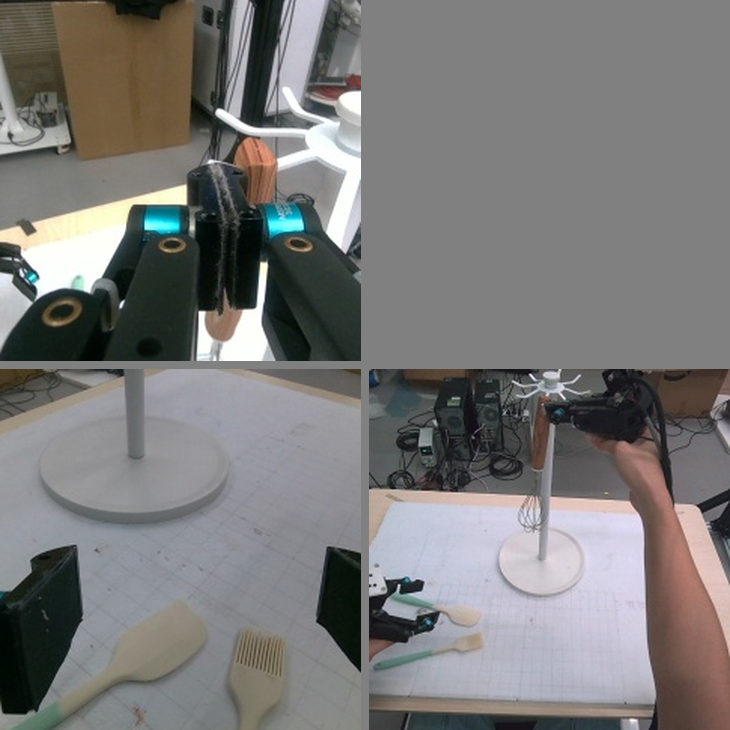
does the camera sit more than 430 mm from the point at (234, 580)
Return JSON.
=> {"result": false}
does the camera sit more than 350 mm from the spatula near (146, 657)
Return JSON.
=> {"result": false}
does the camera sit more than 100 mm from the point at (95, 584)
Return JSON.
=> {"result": true}
